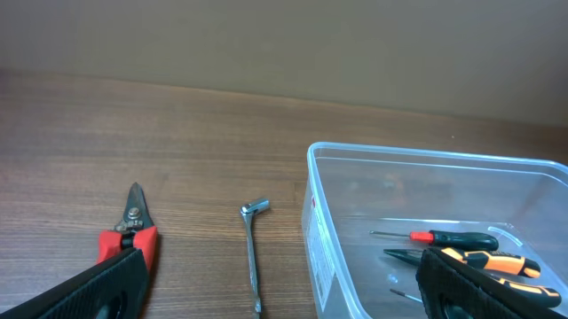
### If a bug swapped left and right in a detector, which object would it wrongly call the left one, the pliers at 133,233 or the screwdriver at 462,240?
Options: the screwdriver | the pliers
the screwdriver

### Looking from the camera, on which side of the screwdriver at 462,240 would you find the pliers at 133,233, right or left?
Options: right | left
left

